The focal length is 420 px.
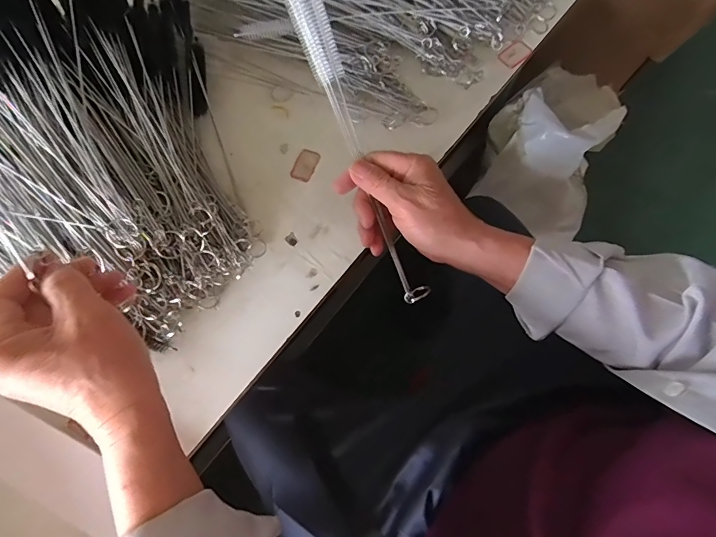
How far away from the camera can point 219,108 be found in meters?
0.44

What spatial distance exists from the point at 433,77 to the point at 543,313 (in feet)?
0.88

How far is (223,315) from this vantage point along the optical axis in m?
0.40

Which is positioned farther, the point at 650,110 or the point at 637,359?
the point at 650,110

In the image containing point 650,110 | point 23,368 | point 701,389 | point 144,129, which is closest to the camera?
point 23,368

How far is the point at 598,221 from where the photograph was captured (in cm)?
125.9

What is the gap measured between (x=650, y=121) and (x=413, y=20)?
2.565ft

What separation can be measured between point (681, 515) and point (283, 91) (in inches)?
18.33

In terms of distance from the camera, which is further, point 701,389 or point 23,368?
point 701,389

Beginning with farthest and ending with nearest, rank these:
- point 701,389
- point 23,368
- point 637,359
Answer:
point 637,359 > point 701,389 > point 23,368

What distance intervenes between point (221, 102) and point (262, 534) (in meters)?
0.40

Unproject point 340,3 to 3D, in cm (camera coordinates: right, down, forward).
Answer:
(-1.9, -28.9, 44.6)

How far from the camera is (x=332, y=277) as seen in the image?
0.41m

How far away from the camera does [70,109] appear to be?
36.1 cm

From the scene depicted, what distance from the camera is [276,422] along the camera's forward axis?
0.53m

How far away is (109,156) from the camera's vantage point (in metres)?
0.37

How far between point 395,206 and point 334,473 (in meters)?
0.31

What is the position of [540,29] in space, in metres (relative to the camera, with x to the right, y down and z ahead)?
(0.204, -0.268, 0.462)

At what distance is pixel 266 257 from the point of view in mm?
413

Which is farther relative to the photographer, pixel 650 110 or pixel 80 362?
pixel 650 110

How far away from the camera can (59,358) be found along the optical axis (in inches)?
9.46

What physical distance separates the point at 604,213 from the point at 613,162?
7.46 inches

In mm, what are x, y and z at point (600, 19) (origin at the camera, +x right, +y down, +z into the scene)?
(412, -424, 704)
